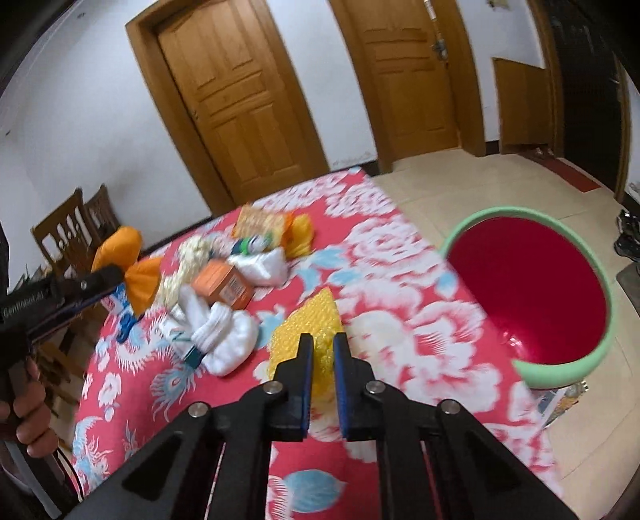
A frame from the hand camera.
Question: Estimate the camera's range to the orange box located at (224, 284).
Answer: 0.226 metres.

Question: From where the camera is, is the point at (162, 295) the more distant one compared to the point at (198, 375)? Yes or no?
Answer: Yes.

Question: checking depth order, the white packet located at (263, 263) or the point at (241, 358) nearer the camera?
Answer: The point at (241, 358).

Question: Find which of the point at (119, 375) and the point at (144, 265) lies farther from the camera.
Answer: The point at (119, 375).

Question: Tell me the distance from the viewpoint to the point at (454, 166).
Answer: 1.563 metres.

